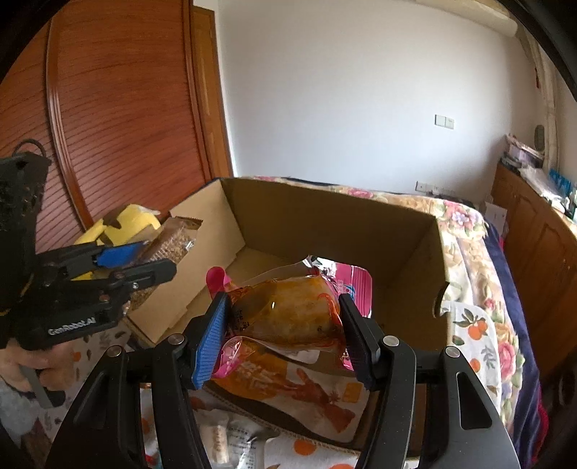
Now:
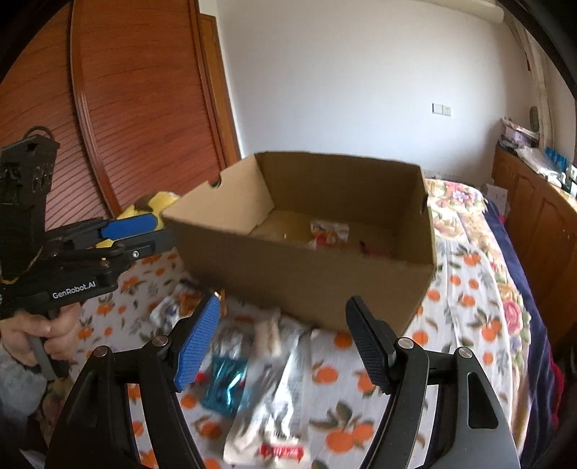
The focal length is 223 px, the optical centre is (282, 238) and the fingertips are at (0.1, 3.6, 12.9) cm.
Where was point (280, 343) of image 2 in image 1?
[228, 450]
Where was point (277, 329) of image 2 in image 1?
[224, 437]
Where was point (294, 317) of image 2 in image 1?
[249, 414]
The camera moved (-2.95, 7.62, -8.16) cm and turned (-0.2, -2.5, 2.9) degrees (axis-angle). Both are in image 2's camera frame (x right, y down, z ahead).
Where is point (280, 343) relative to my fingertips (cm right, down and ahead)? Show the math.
Match in image 1: (228, 450)
Lens distortion: too large to triangulate
Depth by eye ~ 20.1 cm
Right of the camera ~ -0.2 cm
Down from the camera ~ 10.3 cm
From the fingertips = (right, down, depth) - fingertips = (-0.2, 10.3, 20.1) - (0.1, 3.6, 12.9) = (-0.3, 6.7, 7.2) cm
Between the fingers? no
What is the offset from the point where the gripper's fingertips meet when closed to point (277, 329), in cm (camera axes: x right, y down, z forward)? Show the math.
Match in image 1: (224, 437)
Lens distortion: too large to triangulate
Depth by eye ~ 21.0 cm
Right of the camera ~ -0.5 cm
Down from the camera ~ 9.1 cm
From the fingertips = (right, down, depth) - fingertips = (-0.5, 9.1, 21.0) - (0.1, 3.6, 12.9) = (-0.6, 5.5, 8.1) cm
Between the fingers? no
